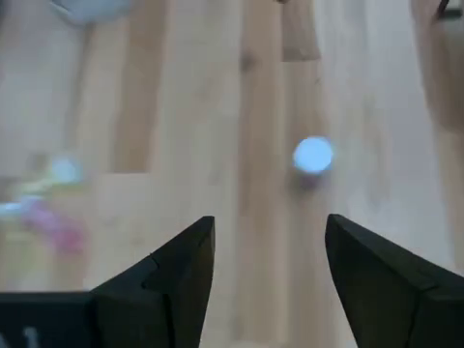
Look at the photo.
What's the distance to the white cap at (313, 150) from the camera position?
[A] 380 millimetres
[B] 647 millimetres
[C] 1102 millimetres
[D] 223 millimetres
D
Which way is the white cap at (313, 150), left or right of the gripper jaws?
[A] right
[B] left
A
